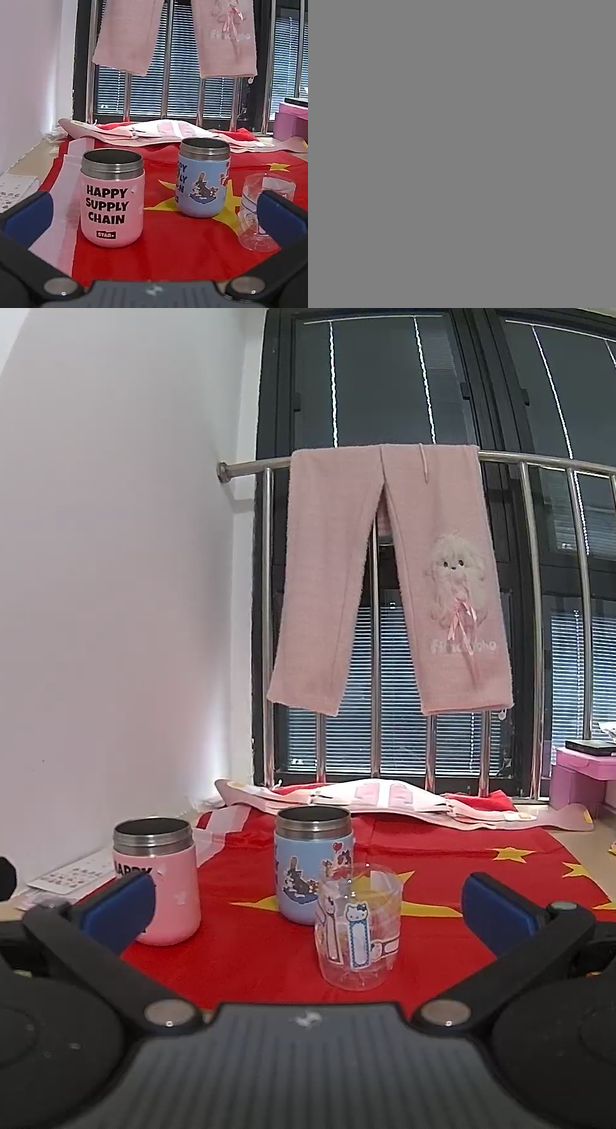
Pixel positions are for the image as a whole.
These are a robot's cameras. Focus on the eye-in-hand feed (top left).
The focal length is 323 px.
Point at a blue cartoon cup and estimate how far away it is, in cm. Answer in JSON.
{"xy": [202, 177], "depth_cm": 47.0}
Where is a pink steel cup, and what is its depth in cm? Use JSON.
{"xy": [112, 198], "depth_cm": 36.7}
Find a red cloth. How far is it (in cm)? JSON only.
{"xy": [191, 249], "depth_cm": 39.4}
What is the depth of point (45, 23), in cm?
90.7
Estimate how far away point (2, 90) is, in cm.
60.9
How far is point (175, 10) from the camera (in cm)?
112.1
